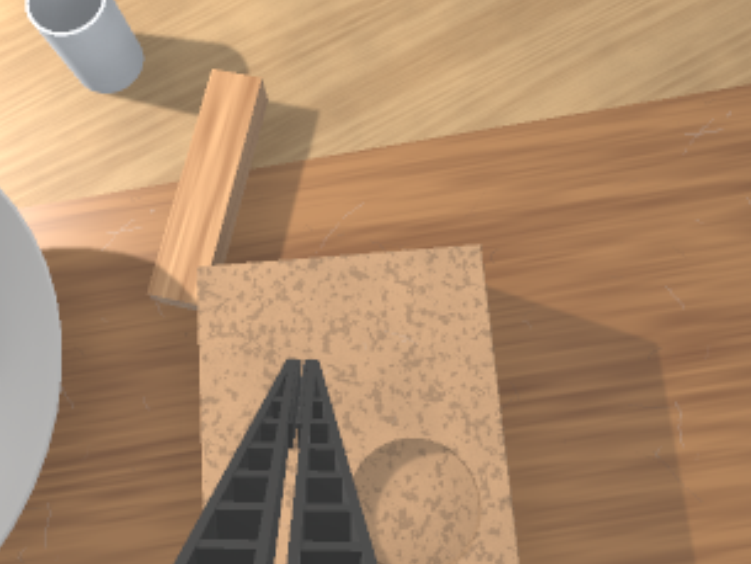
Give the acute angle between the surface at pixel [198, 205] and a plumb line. Approx. 90°
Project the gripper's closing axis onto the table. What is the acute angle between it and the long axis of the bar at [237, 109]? Approx. 78°
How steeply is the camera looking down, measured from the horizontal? Approx. 77°
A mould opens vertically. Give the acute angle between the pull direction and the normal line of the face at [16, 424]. Approx. 45°
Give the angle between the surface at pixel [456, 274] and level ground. Approx. 0°
